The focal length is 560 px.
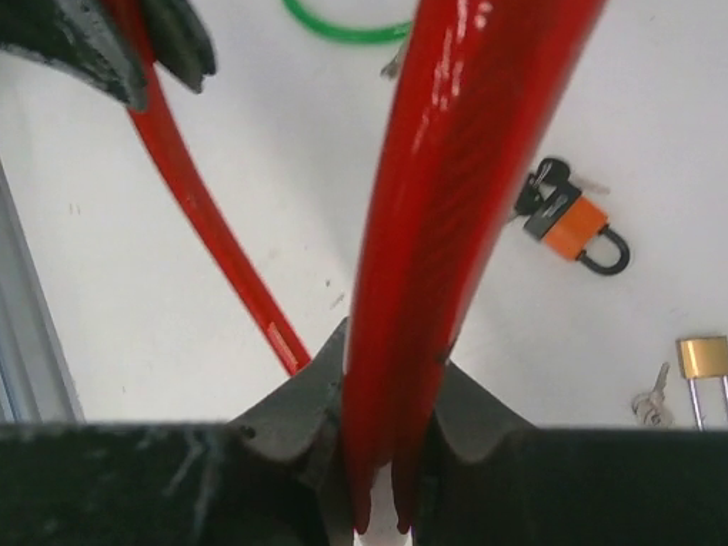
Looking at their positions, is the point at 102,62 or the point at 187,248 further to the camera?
the point at 187,248

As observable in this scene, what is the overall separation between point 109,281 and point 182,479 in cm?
49.6

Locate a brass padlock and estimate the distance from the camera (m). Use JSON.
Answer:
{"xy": [704, 357], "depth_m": 0.353}

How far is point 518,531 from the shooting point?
0.038 meters

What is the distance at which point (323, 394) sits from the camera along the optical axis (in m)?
0.093

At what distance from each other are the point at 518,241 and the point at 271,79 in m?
0.255

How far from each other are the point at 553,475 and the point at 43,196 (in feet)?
1.901

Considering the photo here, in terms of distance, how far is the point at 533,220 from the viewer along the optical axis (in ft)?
1.277

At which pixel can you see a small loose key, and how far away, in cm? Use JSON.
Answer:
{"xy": [651, 401], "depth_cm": 36.6}

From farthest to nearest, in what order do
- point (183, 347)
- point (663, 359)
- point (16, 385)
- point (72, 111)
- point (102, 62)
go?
point (72, 111) > point (16, 385) > point (183, 347) > point (663, 359) > point (102, 62)

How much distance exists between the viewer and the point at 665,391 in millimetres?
366

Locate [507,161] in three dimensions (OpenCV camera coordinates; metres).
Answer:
(0.014, -0.011, 0.052)

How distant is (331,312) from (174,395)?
14.4cm

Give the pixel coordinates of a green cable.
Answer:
[309,20]

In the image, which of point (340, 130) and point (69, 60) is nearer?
point (69, 60)

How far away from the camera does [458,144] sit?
0.050m

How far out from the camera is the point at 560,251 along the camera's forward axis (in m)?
0.386

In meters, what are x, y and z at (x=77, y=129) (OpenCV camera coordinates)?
(-0.266, -0.134, 0.524)

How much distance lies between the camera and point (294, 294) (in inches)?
17.42

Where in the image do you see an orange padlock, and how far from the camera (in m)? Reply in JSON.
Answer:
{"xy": [578, 233], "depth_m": 0.379}

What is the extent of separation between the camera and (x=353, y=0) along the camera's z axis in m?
0.479
